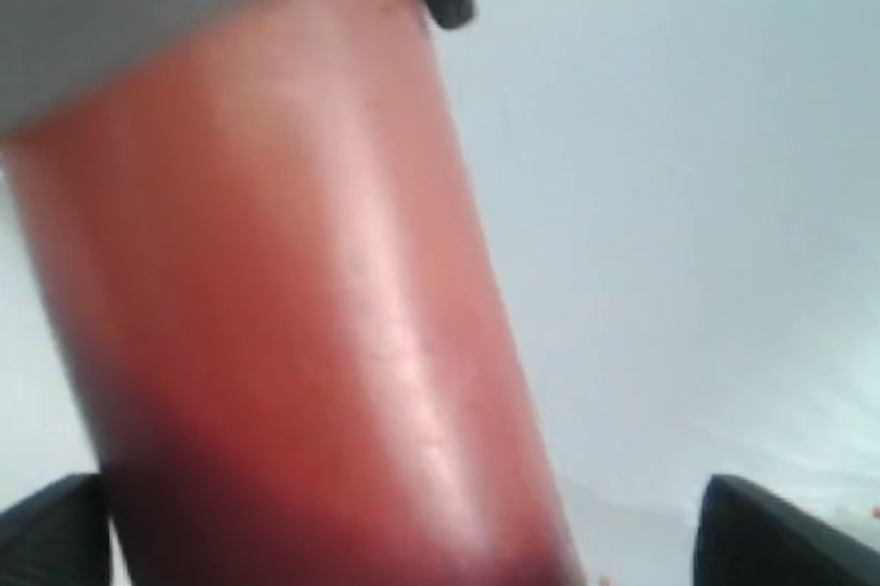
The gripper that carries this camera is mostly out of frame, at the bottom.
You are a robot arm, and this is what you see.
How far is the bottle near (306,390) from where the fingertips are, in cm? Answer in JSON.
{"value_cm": 4.9}
